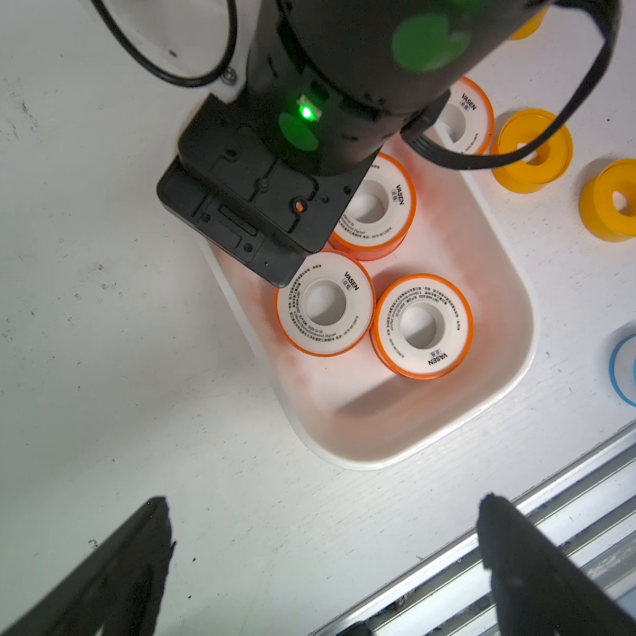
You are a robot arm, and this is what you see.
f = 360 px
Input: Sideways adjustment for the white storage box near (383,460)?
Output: About 26 mm to the right, I think.
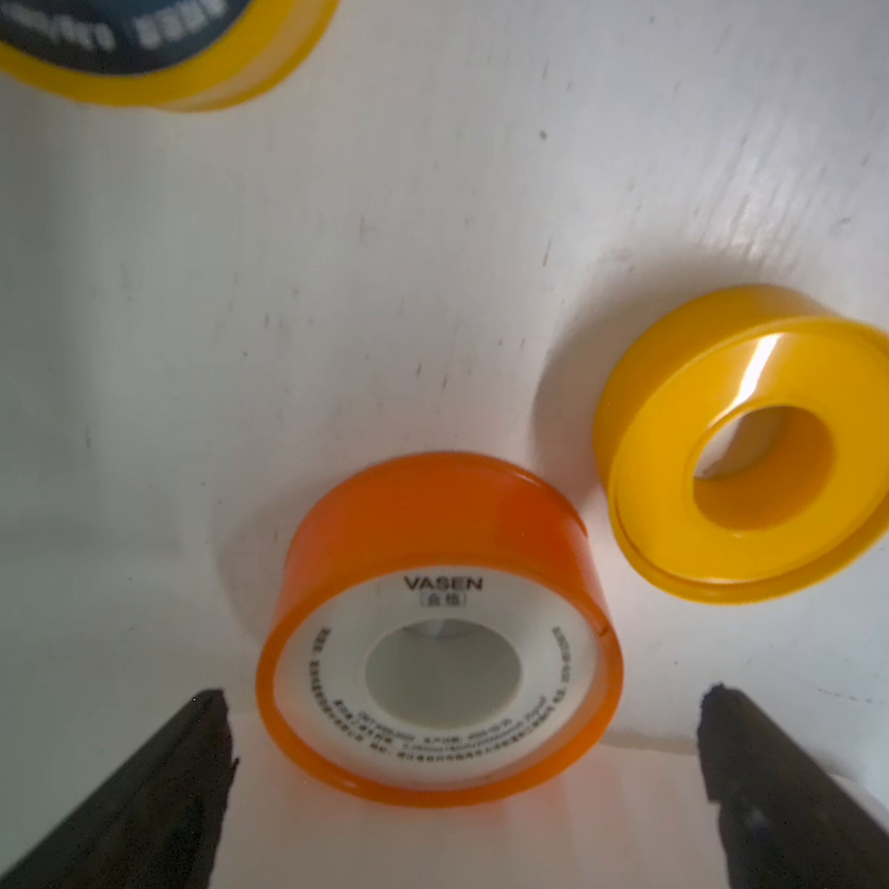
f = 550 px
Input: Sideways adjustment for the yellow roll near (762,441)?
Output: About 57 mm to the right, I think.
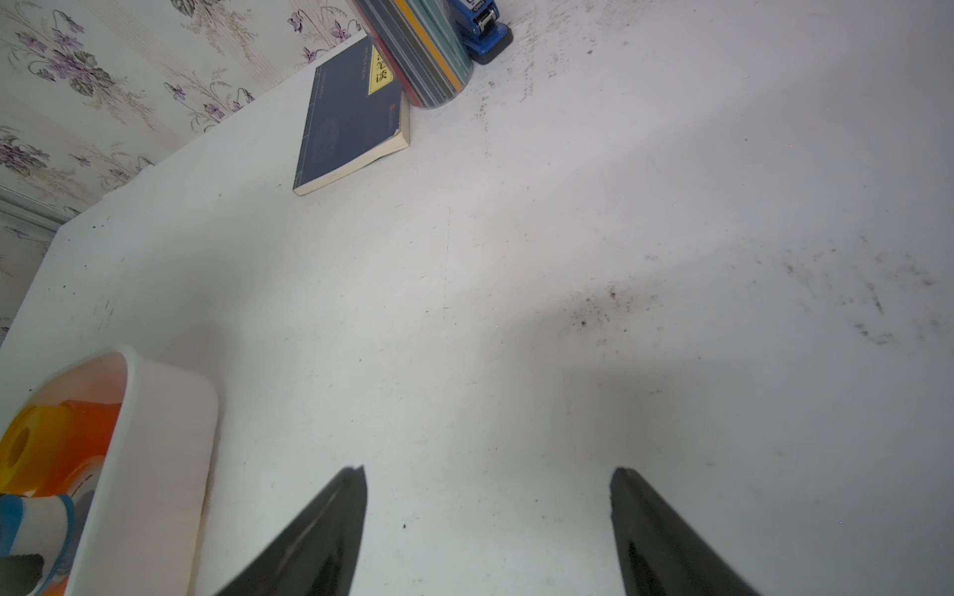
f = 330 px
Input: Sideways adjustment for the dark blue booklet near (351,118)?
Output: About 131 mm to the left, I think.
